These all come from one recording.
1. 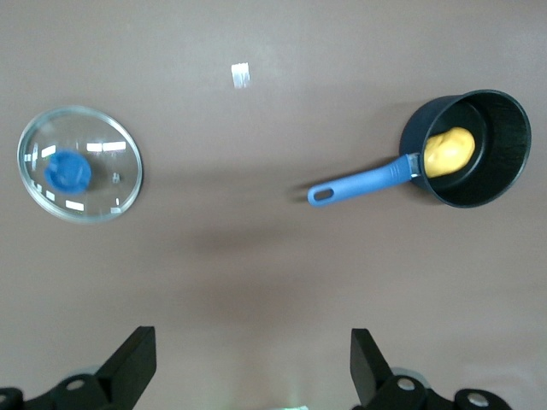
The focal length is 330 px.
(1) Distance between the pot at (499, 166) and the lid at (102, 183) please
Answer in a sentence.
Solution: The distance separating the pot at (499, 166) and the lid at (102, 183) is roughly 63.1 centimeters.
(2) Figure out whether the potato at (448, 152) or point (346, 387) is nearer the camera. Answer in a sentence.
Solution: When point (346, 387) and the potato at (448, 152) are compared by distance to the camera, the closer is the potato at (448, 152).
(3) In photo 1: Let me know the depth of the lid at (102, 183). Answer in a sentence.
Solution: From the lens, the lid at (102, 183) is about 50.4 centimeters away.
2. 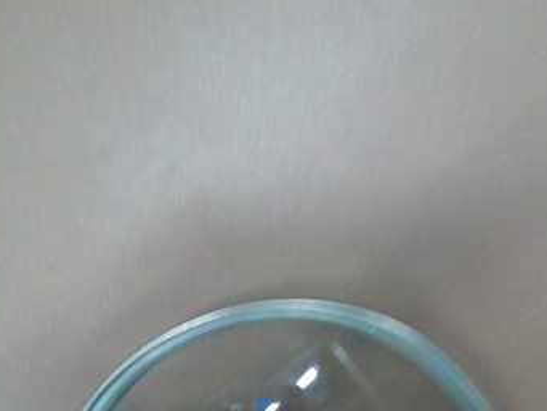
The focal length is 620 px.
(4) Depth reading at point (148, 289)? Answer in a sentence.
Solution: Seen from the camera, point (148, 289) lies at a depth of 21.9 centimeters.
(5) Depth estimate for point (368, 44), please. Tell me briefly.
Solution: The picture puts point (368, 44) at a depth of 22.3 centimeters.
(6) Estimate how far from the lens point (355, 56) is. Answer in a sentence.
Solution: Judging by eye, point (355, 56) is 22.3 centimeters from the camera.
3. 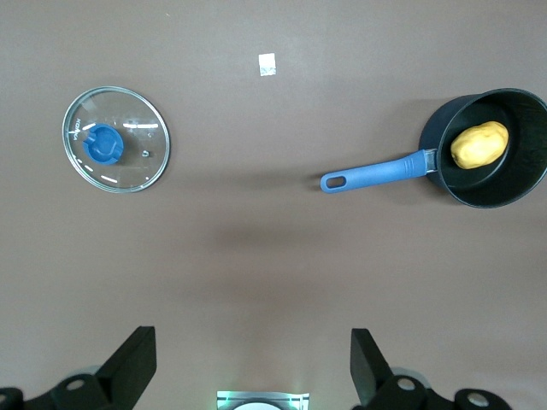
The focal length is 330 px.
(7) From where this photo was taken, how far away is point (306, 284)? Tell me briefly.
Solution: Point (306, 284) sits 61.7 centimeters from the camera.
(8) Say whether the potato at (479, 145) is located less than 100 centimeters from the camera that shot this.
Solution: Yes.
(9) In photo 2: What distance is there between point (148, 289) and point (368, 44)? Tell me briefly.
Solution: The Euclidean distance from point (148, 289) to point (368, 44) measures 11.5 centimeters.
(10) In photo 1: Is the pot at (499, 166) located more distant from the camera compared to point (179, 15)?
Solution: Yes.
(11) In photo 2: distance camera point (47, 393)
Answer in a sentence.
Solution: The estimated depth of point (47, 393) from the camera is 21.7 centimeters.
